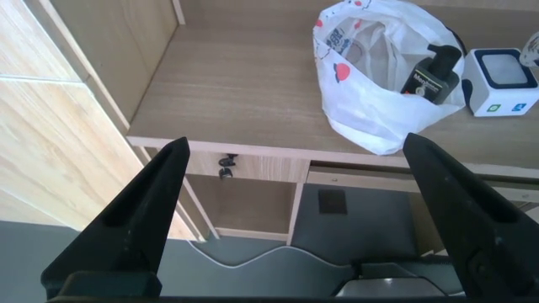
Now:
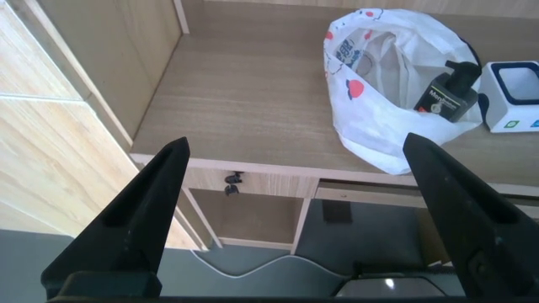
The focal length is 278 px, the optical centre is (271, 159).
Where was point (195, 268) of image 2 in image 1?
[193, 259]
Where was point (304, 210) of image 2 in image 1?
[297, 197]
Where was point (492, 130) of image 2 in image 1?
[475, 114]
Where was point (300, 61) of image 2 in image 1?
[292, 50]
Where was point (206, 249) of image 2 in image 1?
[203, 240]
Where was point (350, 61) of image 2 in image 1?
[340, 49]
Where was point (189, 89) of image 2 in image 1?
[185, 76]
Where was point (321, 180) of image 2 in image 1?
[312, 163]
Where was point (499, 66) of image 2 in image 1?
[482, 53]
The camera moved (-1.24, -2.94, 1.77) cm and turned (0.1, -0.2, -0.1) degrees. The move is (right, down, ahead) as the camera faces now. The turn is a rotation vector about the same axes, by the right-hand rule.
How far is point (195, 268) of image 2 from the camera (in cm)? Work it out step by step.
Same point in image 1: (193, 259)
Lens distortion: small
With the camera's turn undone = (193, 259) rotated by (-0.1, 0.2, 0.1) degrees = (194, 259)
Parallax in y = 259 − 268 = -9 px, too small to triangulate
Depth ≈ 102.1 cm
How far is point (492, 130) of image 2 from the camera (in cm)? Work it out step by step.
Same point in image 1: (475, 114)
Lens distortion: small
With the camera's turn undone = (475, 114) rotated by (-0.1, 0.2, 0.1) degrees = (477, 115)
Parallax in x = 477 − 492 = -15 px
Pixels from centre = 477 − 271 = 206 px
Depth = (focal length × move right − pixels from centre × move ahead) / parallax = (278 × (-1.24) − 206 × 1.77) / (-15) = (-344.72 − 364.62) / (-15) = -709.34 / (-15) = 47.3 cm
